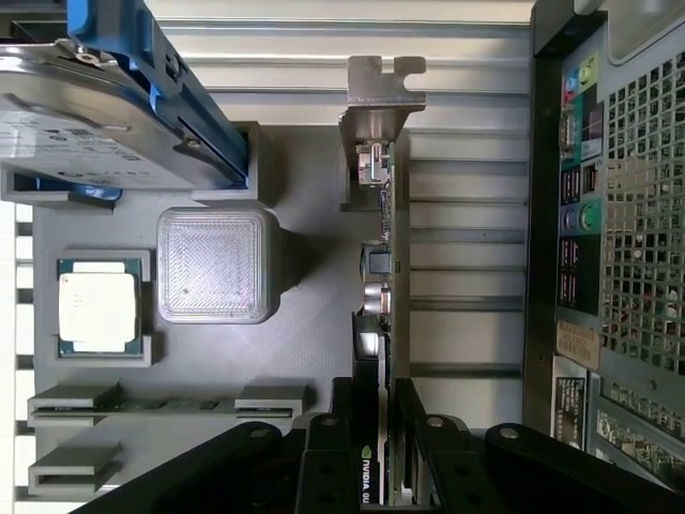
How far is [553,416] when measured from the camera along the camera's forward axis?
227 mm

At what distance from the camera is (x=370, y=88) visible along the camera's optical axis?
0.432ft

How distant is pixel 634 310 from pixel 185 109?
0.585 feet

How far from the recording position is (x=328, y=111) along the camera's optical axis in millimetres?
242

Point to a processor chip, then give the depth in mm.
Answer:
(97, 305), 226 mm

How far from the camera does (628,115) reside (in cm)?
16.9

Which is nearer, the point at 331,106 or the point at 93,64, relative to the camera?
the point at 93,64

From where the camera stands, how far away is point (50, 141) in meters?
0.147

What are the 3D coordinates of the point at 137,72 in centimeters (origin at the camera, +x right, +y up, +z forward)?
(-5.1, 4.7, 10.4)

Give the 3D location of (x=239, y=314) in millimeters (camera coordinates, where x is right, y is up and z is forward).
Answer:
(-25, -13, 103)

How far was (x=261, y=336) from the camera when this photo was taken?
9.50 inches

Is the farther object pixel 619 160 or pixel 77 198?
pixel 77 198

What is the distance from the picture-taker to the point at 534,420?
228 millimetres

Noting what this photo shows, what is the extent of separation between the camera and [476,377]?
0.246m

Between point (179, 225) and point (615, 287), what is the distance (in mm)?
172

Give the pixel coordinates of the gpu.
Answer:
(391, 241)

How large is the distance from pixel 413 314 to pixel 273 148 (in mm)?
123

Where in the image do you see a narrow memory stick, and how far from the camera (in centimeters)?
(172, 405), 23.4 centimeters

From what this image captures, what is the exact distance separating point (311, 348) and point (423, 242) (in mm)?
88

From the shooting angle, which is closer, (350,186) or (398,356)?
(350,186)
